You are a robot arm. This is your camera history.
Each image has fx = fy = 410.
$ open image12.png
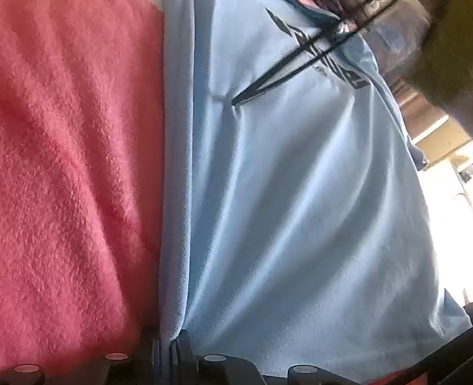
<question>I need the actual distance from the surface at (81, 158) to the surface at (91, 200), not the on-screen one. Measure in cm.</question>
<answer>1.6 cm</answer>
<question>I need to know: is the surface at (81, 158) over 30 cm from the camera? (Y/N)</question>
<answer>N</answer>
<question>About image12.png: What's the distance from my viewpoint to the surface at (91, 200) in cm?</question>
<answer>14.2 cm</answer>
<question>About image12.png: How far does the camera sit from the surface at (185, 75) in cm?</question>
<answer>20.9 cm</answer>
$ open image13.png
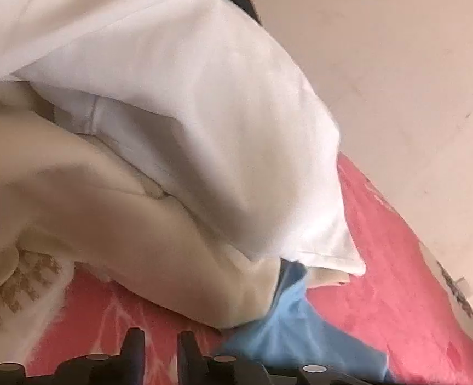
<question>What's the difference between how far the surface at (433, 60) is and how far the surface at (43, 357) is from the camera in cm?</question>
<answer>111.2 cm</answer>
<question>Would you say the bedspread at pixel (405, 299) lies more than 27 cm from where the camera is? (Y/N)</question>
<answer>Y</answer>
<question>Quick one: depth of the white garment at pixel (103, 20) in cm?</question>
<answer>12.0 cm</answer>
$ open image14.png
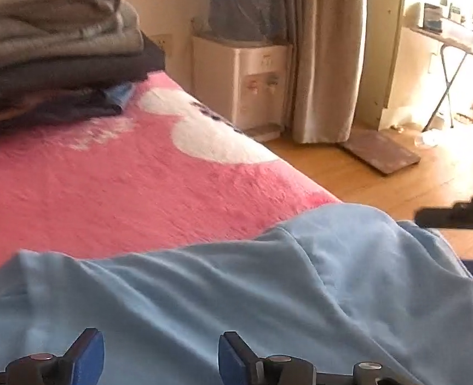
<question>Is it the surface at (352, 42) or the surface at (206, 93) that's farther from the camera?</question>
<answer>The surface at (206, 93)</answer>
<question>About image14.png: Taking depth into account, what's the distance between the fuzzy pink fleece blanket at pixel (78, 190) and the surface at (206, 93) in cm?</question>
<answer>124.1 cm</answer>
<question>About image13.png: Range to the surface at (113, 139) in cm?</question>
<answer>15.1 cm</answer>
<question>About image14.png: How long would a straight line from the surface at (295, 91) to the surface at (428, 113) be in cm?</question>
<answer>79.4 cm</answer>
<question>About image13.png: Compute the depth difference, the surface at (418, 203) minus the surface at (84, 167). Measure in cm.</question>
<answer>127.8 cm</answer>
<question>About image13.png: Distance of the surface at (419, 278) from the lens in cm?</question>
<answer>57.3 cm</answer>
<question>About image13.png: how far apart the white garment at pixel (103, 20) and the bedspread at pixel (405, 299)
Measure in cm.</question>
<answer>49.2 cm</answer>
